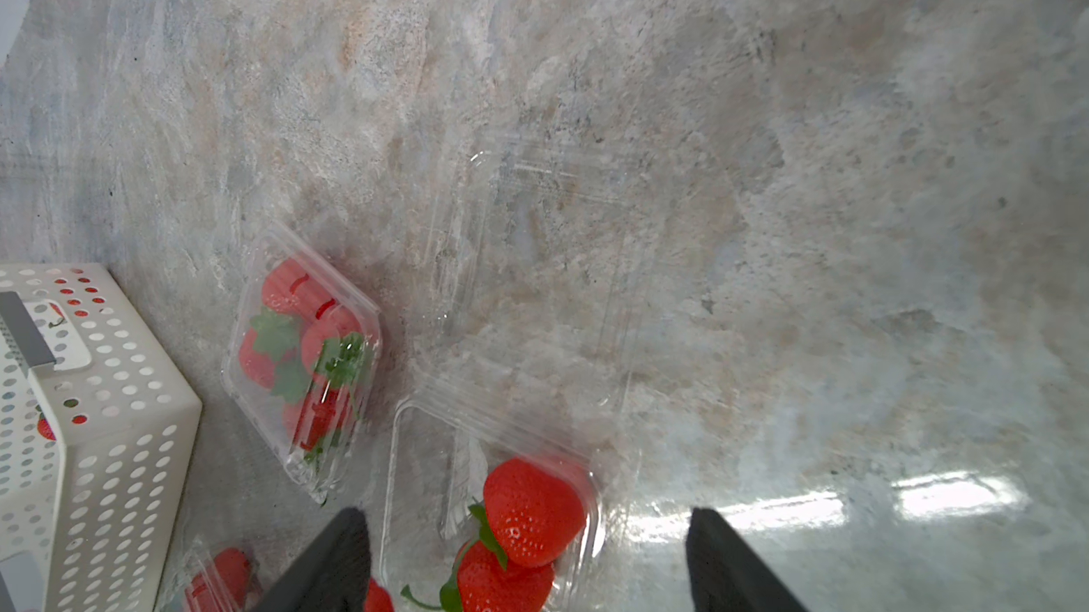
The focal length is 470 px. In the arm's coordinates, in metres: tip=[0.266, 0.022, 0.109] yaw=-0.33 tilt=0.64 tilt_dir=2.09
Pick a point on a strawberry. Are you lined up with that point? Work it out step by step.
Strawberry: at (535, 508)
Spot straight below the gripper: (664, 391)
Gap right in the image ≈ -0.041 m
Gap up in the image ≈ -0.043 m
Image right, in the arm's axes = (cos(yaw), sin(yaw)) = (cos(-0.33), sin(-0.33)) = (0.946, -0.324)
Image up, in the arm's axes = (-sin(yaw), cos(yaw)) = (0.324, 0.946)
Move = gap right × image right + gap up × image up = -0.041 × (0.946, -0.324) + (-0.043) × (0.324, 0.946) = (-0.053, -0.027) m
Target = tip + move = (0.266, 0.022) + (-0.053, -0.027) = (0.213, -0.005) m
Length of the move = √((-0.053)² + (-0.027)²) = 0.059 m
Lined up (within 0.02 m)? 0.059 ≥ 0.02, so no
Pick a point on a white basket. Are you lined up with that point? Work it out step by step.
White basket: at (65, 508)
Spot straight below the gripper: (664, 391)
Gap right in the image ≈ -0.364 m
Gap up in the image ≈ -0.111 m
Image right, in the arm's axes = (cos(yaw), sin(yaw)) = (cos(-0.33), sin(-0.33)) = (0.946, -0.324)
Image up, in the arm's axes = (-sin(yaw), cos(yaw)) = (0.324, 0.946)
Move = gap right × image right + gap up × image up = -0.364 × (0.946, -0.324) + (-0.111) × (0.324, 0.946) = (-0.380, 0.013) m
Target = tip + move = (0.266, 0.022) + (-0.380, 0.013) = (-0.114, 0.035) m
Length of the move = √((-0.380)² + 0.013²) = 0.380 m
Lined up (within 0.02 m)? 0.380 ≥ 0.02, so no
